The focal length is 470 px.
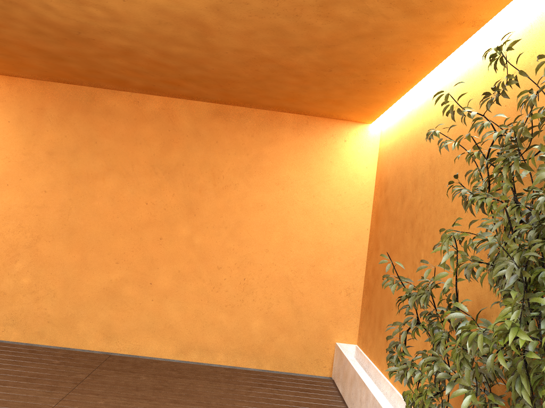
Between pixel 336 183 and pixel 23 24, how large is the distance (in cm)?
348

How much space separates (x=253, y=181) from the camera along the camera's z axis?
5.52 metres

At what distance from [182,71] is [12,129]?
2.37 metres

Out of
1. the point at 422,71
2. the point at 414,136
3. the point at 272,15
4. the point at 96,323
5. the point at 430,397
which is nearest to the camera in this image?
the point at 430,397

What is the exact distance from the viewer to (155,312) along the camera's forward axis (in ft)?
17.7

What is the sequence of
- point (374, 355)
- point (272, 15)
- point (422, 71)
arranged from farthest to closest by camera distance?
point (374, 355) → point (422, 71) → point (272, 15)

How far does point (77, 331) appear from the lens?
535 centimetres

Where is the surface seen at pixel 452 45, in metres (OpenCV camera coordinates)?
(1.23, -1.08, 3.21)

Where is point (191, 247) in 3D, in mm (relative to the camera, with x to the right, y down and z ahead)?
(-932, 507, 5453)

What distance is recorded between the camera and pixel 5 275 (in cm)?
535

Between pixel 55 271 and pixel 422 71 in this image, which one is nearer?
pixel 422 71

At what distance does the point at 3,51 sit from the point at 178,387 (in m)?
3.64

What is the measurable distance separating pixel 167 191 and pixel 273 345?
7.07 ft

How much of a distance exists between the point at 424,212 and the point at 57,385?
3.51 m

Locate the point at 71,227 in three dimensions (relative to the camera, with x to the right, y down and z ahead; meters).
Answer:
(-2.31, 0.27, 5.41)

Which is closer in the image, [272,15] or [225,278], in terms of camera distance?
[272,15]

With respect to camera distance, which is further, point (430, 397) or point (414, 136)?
point (414, 136)

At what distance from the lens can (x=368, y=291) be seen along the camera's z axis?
5283 millimetres

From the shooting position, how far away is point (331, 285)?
18.0ft

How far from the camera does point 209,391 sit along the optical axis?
4473 millimetres

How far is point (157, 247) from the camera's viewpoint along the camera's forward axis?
17.8ft

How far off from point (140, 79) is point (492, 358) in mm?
4364

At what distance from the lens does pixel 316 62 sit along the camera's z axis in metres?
3.83
